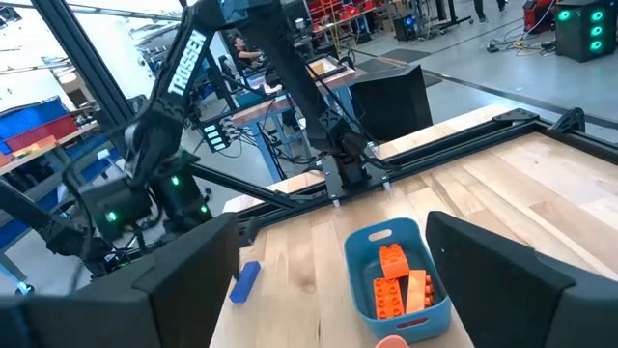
[INFO] farther object (the spot at pixel (339, 71) | the spot at pixel (317, 306)): The spot at pixel (339, 71)
[INFO] camera depth of the spot at pixel (578, 44): 2.74 m
[INFO] distance between the spot at pixel (317, 306) and the spot at pixel (375, 120): 2.28 m
[INFO] greater camera distance (the spot at pixel (583, 119), the spot at pixel (361, 81)): The spot at pixel (361, 81)
[INFO] the spot at pixel (352, 125) vs the spot at pixel (375, 120) nearer camera: The spot at pixel (352, 125)
[INFO] range the spot at pixel (578, 44) to the spot at pixel (583, 119): 3.09 m
